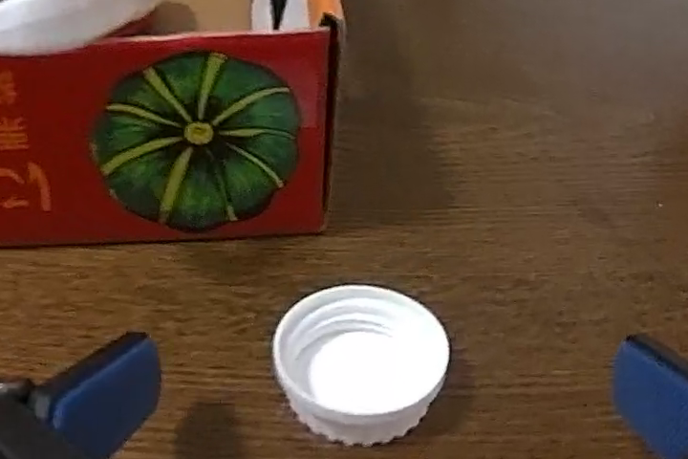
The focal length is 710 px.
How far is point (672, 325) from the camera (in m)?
0.198
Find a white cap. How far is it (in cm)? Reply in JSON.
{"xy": [358, 356], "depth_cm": 16.6}
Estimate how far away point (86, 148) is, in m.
0.185
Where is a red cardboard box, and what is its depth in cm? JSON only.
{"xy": [183, 131], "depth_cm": 18.8}
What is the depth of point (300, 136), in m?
0.197
